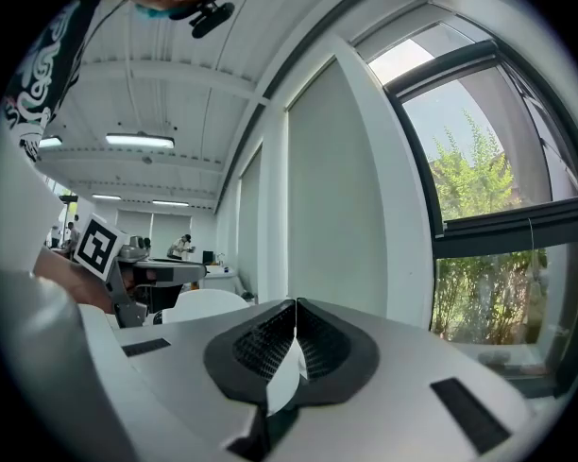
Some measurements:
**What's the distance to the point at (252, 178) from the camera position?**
204.3 cm

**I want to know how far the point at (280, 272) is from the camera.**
111.9 cm

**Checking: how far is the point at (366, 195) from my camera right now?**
62.6 cm

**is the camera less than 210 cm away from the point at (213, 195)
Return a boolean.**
false

